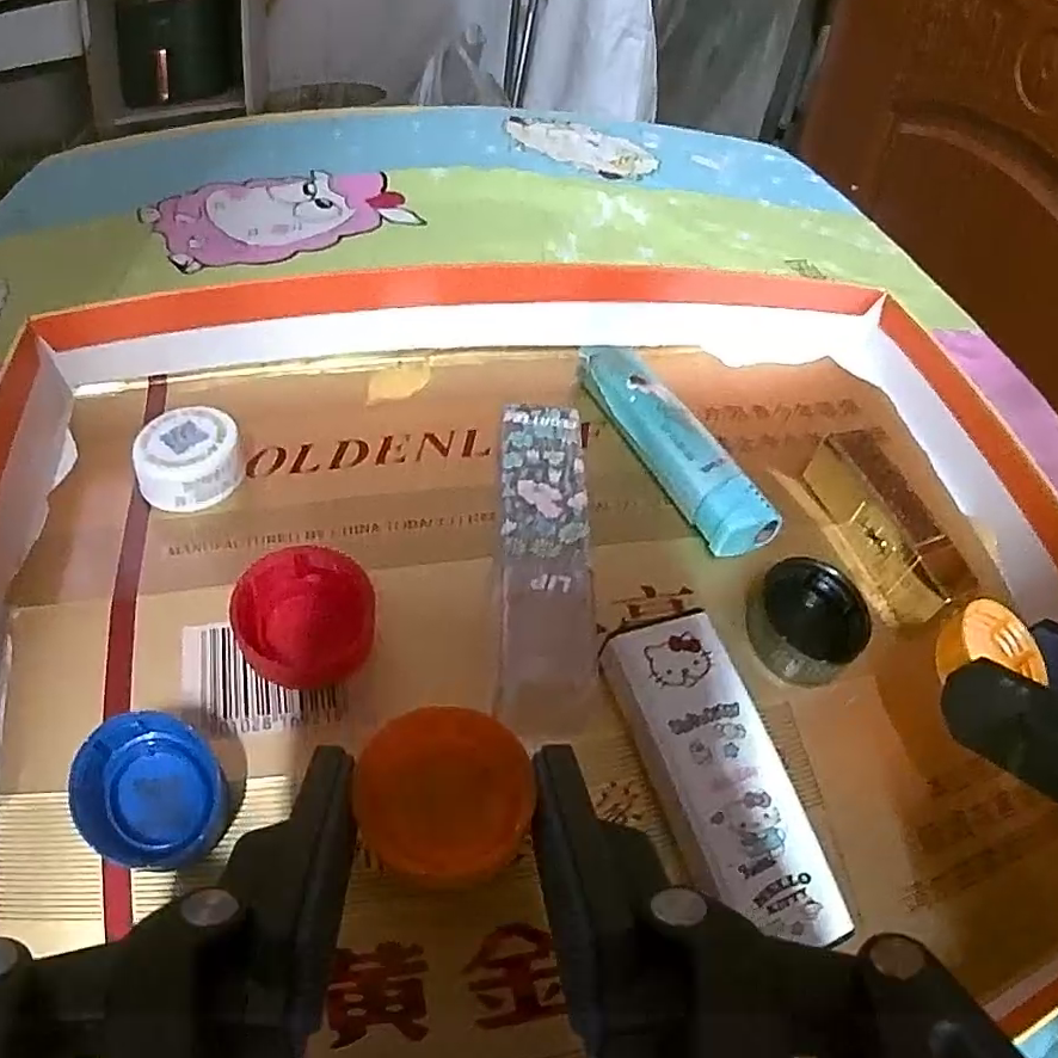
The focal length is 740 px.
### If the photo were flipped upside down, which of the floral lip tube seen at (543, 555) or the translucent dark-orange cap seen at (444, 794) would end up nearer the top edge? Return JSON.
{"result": "the translucent dark-orange cap"}

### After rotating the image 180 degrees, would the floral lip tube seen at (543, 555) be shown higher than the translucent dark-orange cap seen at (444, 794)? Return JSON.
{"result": "no"}

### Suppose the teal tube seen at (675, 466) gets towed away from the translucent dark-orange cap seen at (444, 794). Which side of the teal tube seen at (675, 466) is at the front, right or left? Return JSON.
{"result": "right"}

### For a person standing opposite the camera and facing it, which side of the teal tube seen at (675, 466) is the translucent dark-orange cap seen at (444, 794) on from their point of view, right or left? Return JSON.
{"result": "right"}

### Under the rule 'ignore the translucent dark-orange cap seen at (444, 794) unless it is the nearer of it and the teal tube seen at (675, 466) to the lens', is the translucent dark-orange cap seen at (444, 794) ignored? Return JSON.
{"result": "no"}

